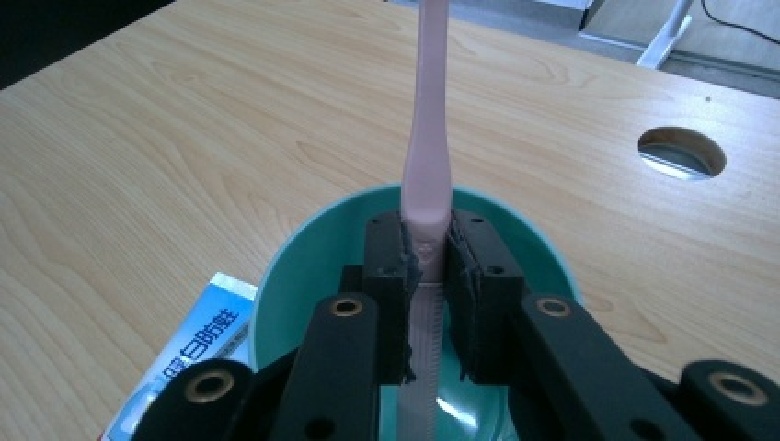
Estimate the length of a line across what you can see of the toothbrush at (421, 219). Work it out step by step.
Physical size ≈ 1.0 cm
Edge pixels: (401, 219), (448, 220)
Apparent size = √((448 - 401)² + (220 - 219)²) = 47 px
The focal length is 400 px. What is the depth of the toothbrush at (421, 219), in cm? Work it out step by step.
Distance from the camera = focal length · physical size / apparent size = 400 · 1.0 / 47 = 8.5 cm
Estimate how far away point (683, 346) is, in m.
0.184
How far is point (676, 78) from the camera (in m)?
0.299
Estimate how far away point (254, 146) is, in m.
0.303
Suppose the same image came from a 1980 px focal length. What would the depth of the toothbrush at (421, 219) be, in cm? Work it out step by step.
Distance from the camera = focal length · physical size / apparent size = 1980 · 1.0 / 47 = 42.1 cm
